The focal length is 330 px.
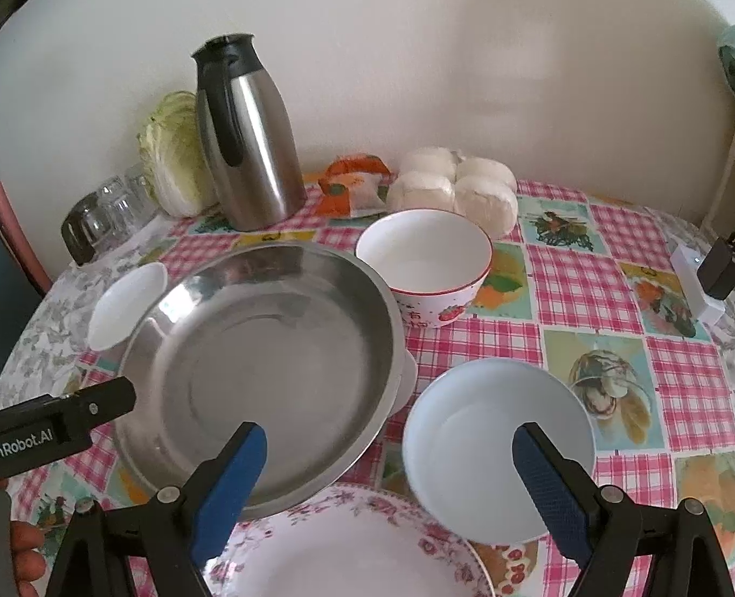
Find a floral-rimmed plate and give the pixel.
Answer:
[356,574]

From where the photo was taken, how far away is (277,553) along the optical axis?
16.2cm

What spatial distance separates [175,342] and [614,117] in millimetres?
666

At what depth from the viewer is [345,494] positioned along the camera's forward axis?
0.175 m

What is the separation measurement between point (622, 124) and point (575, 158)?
0.375 feet

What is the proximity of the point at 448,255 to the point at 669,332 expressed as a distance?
260 mm

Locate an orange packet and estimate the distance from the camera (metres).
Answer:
[356,186], 0.397 metres

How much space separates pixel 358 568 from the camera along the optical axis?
0.503 ft

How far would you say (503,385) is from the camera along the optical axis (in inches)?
7.63

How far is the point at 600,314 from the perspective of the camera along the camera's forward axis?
26.8cm

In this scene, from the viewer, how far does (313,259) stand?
281 mm

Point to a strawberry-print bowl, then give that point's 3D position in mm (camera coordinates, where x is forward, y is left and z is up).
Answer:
[432, 267], at (319, -63, 31)

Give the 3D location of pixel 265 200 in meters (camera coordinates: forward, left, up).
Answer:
(0.415, 0.135, 0.132)

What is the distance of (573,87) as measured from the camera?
0.360 m

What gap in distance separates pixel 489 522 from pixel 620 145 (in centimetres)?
58.2

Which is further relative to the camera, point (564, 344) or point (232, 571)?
point (564, 344)

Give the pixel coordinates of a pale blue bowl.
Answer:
(491, 439)

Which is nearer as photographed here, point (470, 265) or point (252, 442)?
point (252, 442)

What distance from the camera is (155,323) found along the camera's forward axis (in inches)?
9.99

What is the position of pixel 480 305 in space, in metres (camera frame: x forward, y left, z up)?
(0.295, -0.105, -0.006)

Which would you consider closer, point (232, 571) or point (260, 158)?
point (232, 571)

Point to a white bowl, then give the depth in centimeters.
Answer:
(119, 305), 30.4 centimeters

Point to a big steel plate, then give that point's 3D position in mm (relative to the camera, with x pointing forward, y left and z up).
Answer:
(259, 380), at (232, 81, -59)
